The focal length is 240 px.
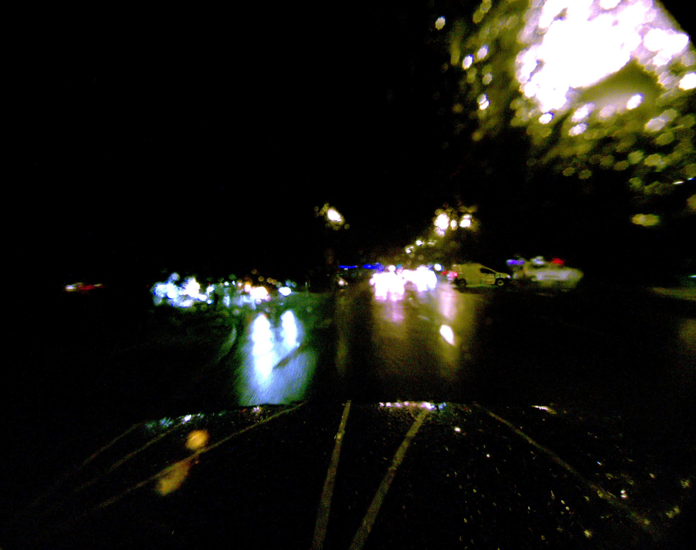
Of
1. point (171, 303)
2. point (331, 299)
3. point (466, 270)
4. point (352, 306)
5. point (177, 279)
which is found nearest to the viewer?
point (352, 306)

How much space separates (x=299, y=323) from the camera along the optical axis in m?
8.76

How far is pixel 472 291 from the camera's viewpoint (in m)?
19.4

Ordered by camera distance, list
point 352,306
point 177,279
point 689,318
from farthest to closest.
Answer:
point 177,279
point 352,306
point 689,318

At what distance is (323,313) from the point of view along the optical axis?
10876 mm

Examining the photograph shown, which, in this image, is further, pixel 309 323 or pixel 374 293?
pixel 374 293

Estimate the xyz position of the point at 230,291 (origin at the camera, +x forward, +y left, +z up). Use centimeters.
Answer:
(3059, 1487, -176)

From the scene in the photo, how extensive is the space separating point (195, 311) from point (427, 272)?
43292 millimetres

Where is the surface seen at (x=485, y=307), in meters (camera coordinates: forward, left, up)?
(10.07, -5.59, -1.21)

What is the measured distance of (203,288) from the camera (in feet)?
77.5

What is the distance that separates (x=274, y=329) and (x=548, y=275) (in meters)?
23.7

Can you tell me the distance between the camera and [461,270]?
1967cm

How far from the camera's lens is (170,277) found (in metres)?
76.7

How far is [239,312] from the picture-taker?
12.7 meters

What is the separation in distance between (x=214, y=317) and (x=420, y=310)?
8013mm

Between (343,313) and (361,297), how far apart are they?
6.30 metres

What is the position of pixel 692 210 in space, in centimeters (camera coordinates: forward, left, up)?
(717, -1006, 196)

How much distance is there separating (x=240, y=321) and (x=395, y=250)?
38109 mm

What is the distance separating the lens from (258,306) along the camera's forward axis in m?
12.5

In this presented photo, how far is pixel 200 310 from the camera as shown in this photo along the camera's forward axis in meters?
13.1

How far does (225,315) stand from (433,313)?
310 inches

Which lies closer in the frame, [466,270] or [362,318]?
[362,318]

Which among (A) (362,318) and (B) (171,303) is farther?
(B) (171,303)
